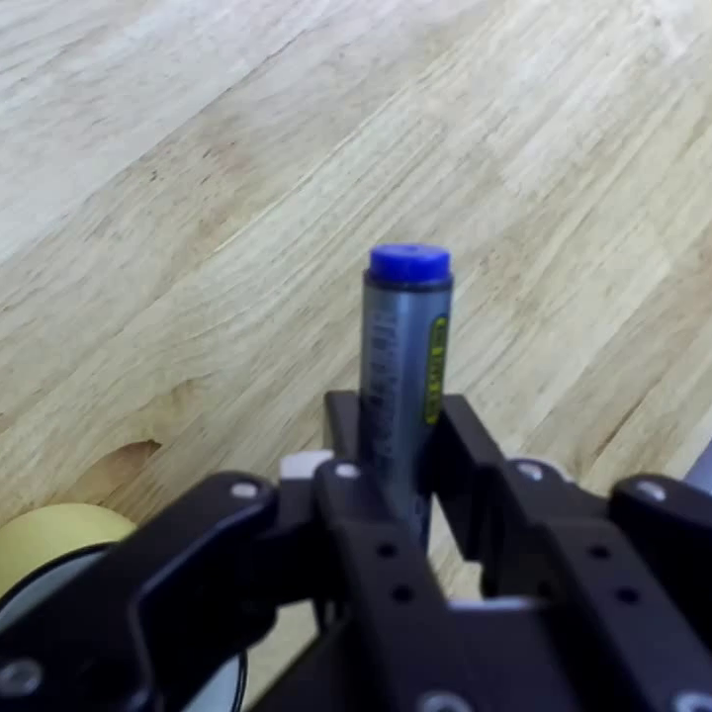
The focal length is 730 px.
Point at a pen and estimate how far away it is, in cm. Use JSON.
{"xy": [404, 347], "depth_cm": 15.1}
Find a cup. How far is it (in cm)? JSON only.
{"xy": [29, 548], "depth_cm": 24.7}
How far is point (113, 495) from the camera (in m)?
0.316
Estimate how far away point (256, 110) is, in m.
0.337
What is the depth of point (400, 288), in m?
0.148
